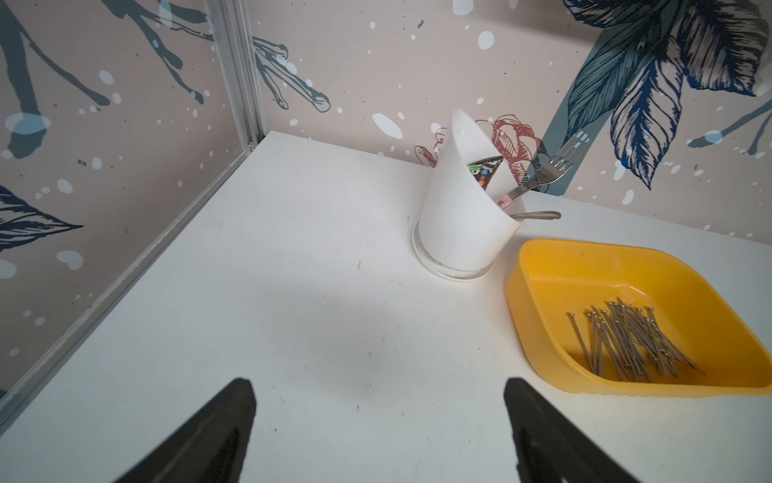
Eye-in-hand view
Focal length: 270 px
Q: I'm aiming for the white cutlery cup seen at (464, 226): left or right from here? Answer in a sentence.
A: The lateral correction needed for the white cutlery cup seen at (464, 226) is to the right.
Q: Measured only along the gripper's pointing direction, how far away from the fingertips is the white cutlery cup seen at (464, 226)? I need it in cm. Answer in a sentence.
A: The approach depth from the fingertips to the white cutlery cup seen at (464, 226) is about 20 cm.
